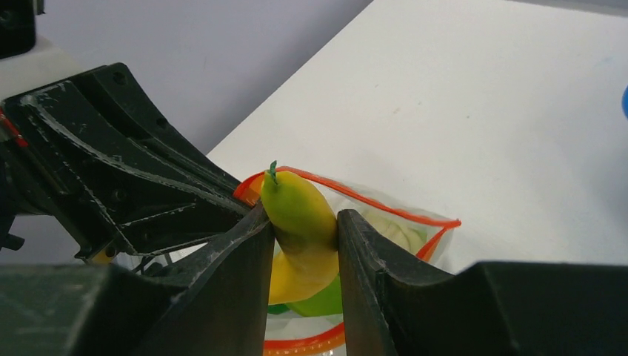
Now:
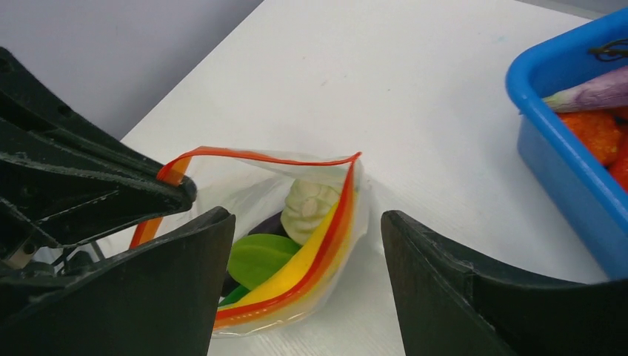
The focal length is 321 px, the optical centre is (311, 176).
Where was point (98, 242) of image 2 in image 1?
[171, 254]
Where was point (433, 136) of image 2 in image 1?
[521, 165]
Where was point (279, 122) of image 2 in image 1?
[349, 147]
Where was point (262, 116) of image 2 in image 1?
[332, 141]
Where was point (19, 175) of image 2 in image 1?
[116, 174]
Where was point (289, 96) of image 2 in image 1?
[360, 121]
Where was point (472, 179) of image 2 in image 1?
[572, 215]
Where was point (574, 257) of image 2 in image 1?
out of view
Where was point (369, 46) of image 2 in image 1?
[446, 72]
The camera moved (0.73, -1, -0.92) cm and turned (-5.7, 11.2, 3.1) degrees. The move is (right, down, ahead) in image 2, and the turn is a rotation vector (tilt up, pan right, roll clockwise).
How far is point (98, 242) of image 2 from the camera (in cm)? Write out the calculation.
Same point in image 1: (171, 254)
Lens distortion: small
Corrected for the turn = (171, 254) rotated by (5.7, -11.2, -3.1) degrees = (97, 237)
Parallax in y = 237 - 242 = -5 px, too small to triangulate
Depth ≈ 51.3 cm
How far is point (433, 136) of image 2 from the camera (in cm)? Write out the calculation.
Same point in image 1: (521, 165)
Lens distortion: small
Corrected for the turn = (521, 165) rotated by (5.7, -11.2, -3.1) degrees = (441, 127)
Parallax in y = 127 - 136 = -9 px, too small to triangulate
Depth ≈ 41.6 cm
